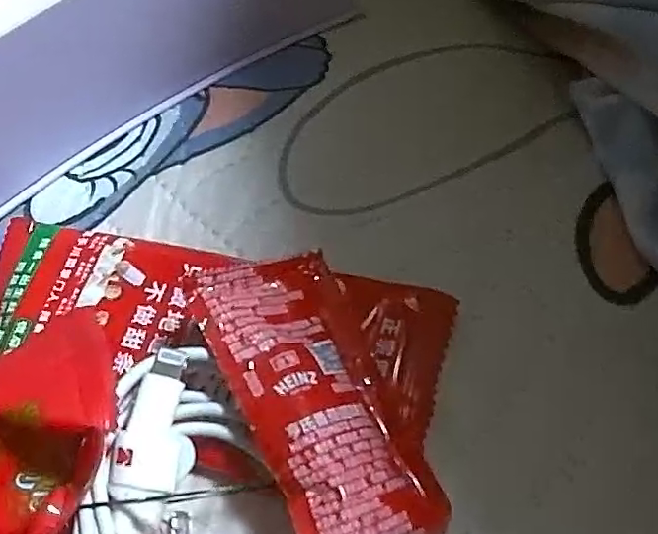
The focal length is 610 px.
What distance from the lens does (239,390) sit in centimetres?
12.1

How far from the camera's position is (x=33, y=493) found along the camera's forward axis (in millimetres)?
107

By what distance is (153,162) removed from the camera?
18.9 cm

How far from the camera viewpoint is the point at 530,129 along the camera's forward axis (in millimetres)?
203

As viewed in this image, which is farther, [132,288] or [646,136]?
[646,136]

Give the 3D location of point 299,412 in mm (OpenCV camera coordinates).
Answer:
(-6, 29, 120)

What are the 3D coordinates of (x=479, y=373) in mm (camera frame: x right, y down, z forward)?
(37, 24, 145)

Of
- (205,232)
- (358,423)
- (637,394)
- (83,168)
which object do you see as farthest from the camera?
(83,168)

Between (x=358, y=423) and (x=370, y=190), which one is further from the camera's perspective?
(x=370, y=190)

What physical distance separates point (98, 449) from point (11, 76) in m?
0.12

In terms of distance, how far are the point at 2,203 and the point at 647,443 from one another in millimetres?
209

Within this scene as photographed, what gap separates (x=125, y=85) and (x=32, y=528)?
14.8cm

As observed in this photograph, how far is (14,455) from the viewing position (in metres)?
0.11

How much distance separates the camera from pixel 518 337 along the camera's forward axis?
151mm

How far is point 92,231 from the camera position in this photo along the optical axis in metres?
0.18

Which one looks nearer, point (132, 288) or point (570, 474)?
point (570, 474)

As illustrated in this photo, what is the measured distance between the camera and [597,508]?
0.12 meters

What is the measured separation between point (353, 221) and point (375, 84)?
6.7 centimetres

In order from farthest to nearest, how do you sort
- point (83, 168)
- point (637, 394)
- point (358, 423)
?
point (83, 168), point (637, 394), point (358, 423)

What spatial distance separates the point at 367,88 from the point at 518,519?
0.485 feet

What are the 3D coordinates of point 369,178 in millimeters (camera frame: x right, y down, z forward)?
(12, -27, 182)

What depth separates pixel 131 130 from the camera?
204mm

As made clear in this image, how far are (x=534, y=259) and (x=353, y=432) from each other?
0.08m
